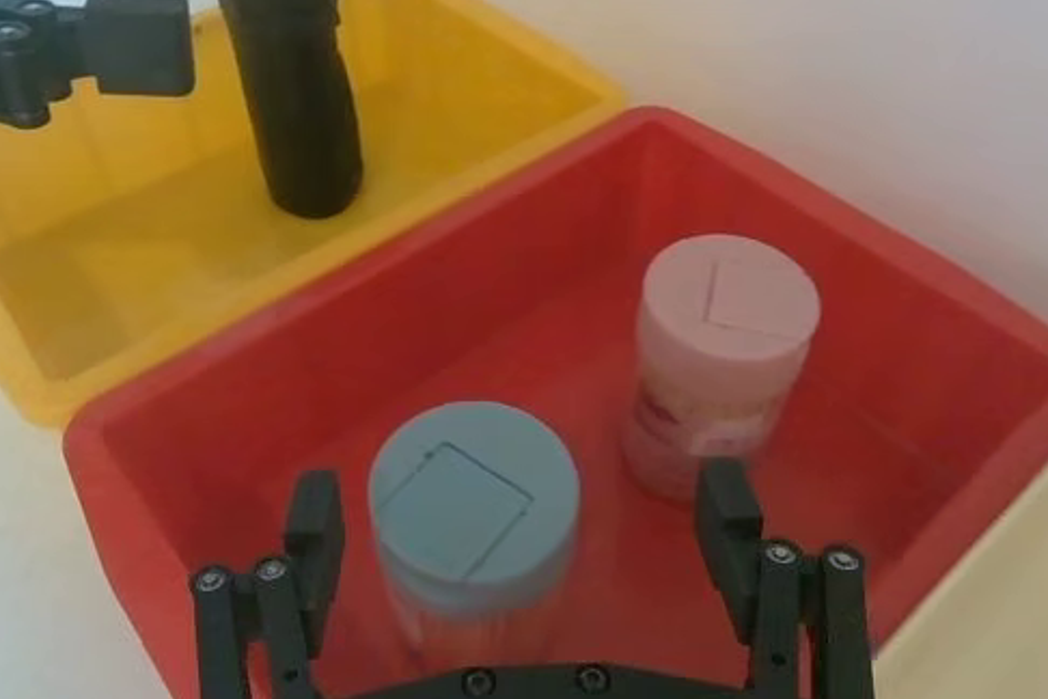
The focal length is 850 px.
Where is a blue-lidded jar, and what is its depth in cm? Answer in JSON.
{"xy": [473, 531], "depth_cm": 19.2}
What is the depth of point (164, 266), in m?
0.363
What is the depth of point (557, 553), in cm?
19.0
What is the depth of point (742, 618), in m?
0.146
